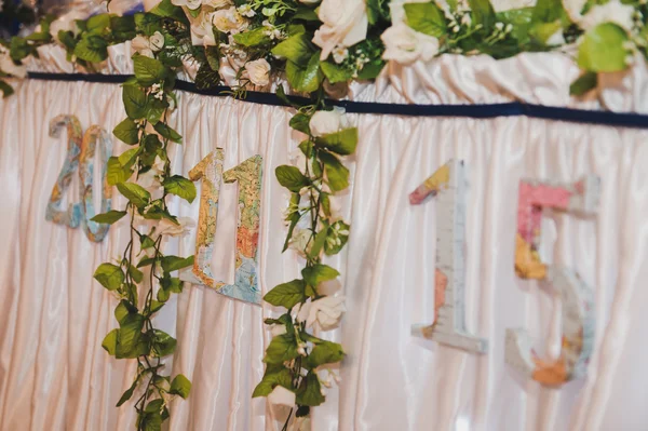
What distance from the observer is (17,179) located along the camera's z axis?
6.08ft

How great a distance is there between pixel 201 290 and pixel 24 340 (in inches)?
26.3

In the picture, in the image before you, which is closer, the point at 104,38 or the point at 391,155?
the point at 391,155

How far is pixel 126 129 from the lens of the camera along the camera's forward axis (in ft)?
4.57

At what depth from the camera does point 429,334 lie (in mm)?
1011

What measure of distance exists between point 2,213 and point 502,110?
1508 mm

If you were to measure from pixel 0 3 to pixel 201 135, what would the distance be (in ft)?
3.18

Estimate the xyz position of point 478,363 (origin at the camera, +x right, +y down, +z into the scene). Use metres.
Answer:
(0.24, 0.23, 0.99)

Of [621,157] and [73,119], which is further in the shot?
[73,119]

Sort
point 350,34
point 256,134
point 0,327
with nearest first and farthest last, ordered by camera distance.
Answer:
point 350,34
point 256,134
point 0,327

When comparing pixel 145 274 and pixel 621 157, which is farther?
pixel 145 274

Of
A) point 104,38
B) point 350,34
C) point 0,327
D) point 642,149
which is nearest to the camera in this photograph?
point 642,149

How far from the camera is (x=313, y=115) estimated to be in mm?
1073

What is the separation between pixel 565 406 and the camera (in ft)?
3.01

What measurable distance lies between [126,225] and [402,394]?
0.81 metres

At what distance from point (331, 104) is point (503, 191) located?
36 centimetres

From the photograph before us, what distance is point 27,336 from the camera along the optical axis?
173cm

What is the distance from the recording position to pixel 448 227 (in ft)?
3.18

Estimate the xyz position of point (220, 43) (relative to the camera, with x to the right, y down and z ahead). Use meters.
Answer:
(-0.20, -0.33, 1.21)

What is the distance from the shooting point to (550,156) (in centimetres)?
91

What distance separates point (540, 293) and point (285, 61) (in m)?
0.60

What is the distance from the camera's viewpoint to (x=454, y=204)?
37.9 inches

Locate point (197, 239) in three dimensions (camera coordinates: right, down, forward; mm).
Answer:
(-274, 51, 1371)
